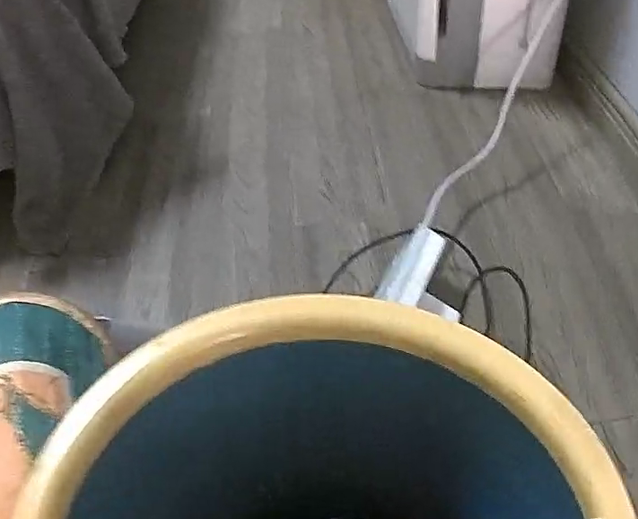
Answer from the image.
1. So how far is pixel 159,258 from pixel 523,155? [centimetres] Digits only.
51.3
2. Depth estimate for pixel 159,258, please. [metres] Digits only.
0.658
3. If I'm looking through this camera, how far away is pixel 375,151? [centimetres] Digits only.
76.3
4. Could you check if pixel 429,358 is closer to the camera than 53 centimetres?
yes
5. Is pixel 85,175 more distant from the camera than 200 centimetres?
no
